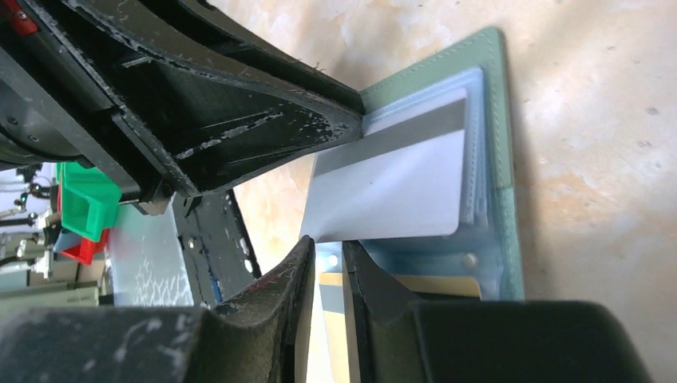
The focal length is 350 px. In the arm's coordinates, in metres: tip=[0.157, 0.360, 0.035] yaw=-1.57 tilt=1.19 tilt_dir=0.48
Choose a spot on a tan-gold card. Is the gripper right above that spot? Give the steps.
Tan-gold card: pixel (439, 285)
Spot straight below the gripper: (332, 241)
Gap right in the picture ≈ 0.048 m
Gap up in the picture ≈ -0.014 m
Picture right, in the arm's axes = (cos(yaw), sin(yaw)) = (cos(-1.57), sin(-1.57)) = (0.001, -1.000)
Picture up, in the arm's axes = (-sin(yaw), cos(yaw)) = (1.000, 0.001)
Move = gap right × picture right + gap up × picture up = 0.048 × (0.001, -1.000) + (-0.014) × (1.000, 0.001) = (-0.014, -0.048) m
Goal = tip + move = (0.157, 0.360) + (-0.014, -0.048) = (0.143, 0.312) m
Distance to move = √((-0.014)² + (-0.048)²) = 0.050 m
Lined up (within 0.02 m)? 0.050 ≥ 0.02, so no
